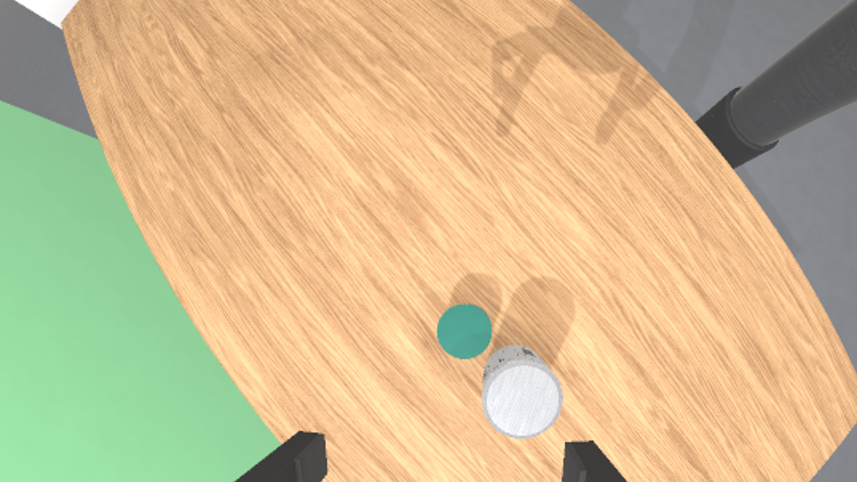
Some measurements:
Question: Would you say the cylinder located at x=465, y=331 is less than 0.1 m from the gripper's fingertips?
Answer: nope

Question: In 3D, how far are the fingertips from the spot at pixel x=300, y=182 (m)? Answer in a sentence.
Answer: The fingertips are 0.429 m from the spot at pixel x=300, y=182.

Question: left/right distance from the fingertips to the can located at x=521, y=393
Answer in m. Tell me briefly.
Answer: Looks like 0.046 m to the right.

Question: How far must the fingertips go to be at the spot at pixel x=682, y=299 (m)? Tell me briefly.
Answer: Something like 0.406 m.

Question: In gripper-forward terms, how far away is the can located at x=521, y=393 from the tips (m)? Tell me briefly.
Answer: Close to 0.202 m.

